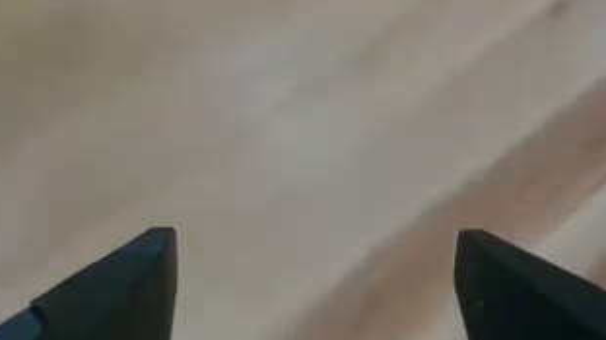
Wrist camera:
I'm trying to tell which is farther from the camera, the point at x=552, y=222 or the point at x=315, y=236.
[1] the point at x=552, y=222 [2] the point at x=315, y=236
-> 1
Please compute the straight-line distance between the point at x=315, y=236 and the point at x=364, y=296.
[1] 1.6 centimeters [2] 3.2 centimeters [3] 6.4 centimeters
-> 2
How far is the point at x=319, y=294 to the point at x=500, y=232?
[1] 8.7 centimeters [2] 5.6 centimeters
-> 1
